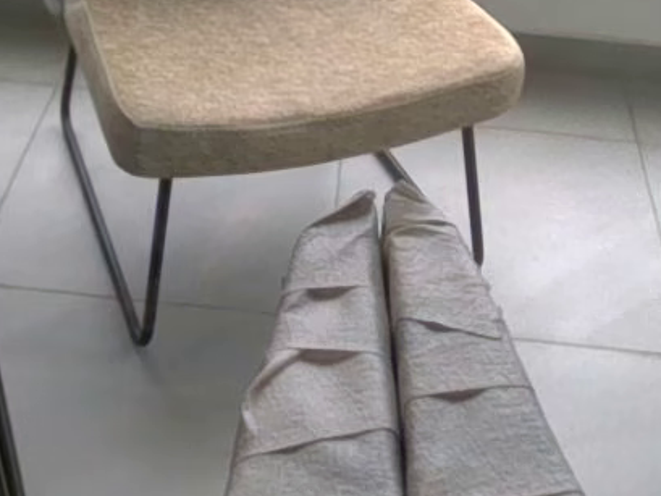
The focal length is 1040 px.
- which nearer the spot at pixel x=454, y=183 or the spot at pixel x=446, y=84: The spot at pixel x=446, y=84
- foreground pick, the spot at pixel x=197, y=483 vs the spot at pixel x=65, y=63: The spot at pixel x=197, y=483
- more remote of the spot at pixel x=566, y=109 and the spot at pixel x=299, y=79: The spot at pixel x=566, y=109
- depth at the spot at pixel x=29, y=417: 1.44 m
